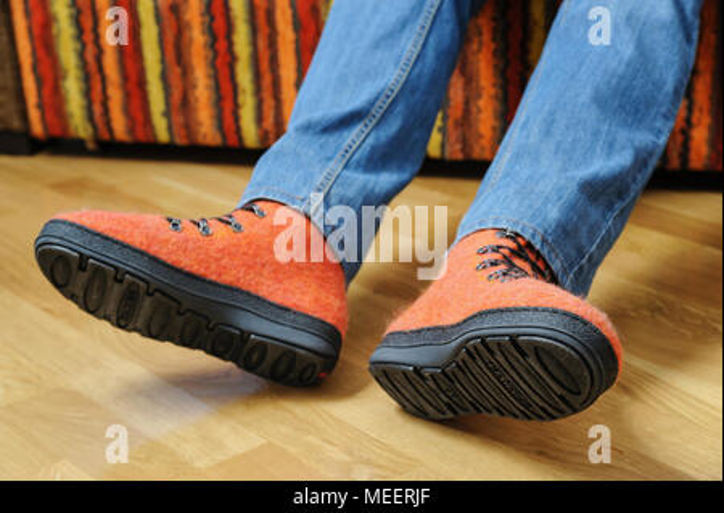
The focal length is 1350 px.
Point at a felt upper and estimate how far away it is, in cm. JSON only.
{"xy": [243, 256], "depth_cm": 121.5}
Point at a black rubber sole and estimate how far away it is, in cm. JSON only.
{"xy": [184, 307], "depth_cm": 116.4}
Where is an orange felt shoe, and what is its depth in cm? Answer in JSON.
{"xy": [206, 285], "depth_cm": 118.3}
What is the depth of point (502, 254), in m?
1.169
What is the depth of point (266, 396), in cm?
125.7
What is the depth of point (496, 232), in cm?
120.0
